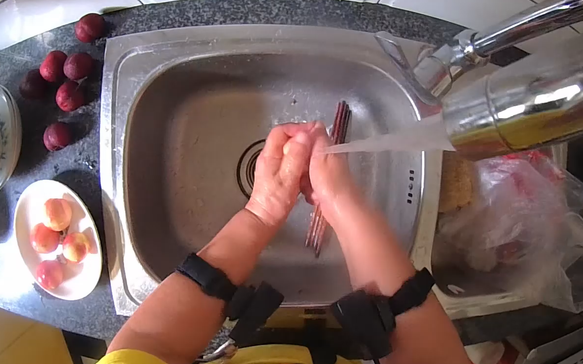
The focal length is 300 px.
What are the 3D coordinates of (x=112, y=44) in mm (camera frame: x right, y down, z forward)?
(-230, -191, 320)

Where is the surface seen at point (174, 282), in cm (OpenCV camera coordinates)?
(-11.6, 10.0, 27.5)

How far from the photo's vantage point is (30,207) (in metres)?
0.312

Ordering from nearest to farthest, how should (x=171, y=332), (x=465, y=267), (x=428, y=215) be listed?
(x=171, y=332), (x=428, y=215), (x=465, y=267)

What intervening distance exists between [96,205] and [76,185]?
0.150 feet

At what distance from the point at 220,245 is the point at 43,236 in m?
0.260

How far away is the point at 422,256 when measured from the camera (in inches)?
14.62

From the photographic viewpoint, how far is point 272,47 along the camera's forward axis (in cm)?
33.9

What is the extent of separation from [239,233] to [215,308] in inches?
3.34

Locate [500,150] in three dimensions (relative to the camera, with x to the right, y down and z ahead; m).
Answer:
(0.355, -0.063, 0.422)

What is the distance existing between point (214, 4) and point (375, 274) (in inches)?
14.41

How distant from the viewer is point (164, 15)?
0.326 metres

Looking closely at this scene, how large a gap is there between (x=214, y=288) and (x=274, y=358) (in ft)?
0.399

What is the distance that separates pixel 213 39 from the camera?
33.0 centimetres

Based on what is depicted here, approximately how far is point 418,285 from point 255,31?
1.094ft

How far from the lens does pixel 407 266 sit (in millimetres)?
278

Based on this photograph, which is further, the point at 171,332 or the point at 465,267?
the point at 465,267

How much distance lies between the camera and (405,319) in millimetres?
255

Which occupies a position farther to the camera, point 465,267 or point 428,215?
point 465,267

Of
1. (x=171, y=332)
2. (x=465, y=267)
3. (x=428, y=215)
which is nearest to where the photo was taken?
(x=171, y=332)

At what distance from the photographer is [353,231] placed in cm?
29.7

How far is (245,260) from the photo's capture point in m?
0.308
